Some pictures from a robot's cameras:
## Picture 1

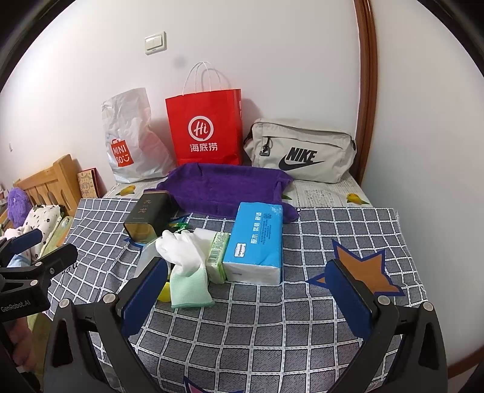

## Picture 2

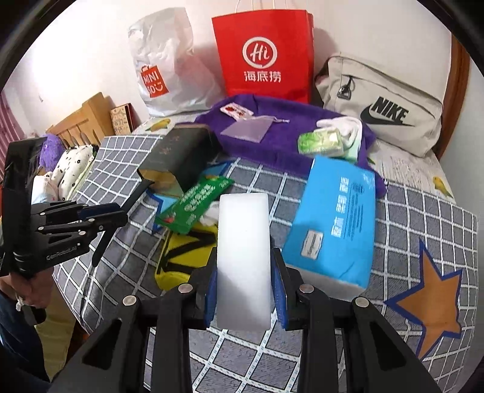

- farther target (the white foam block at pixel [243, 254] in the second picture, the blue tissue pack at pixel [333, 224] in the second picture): the blue tissue pack
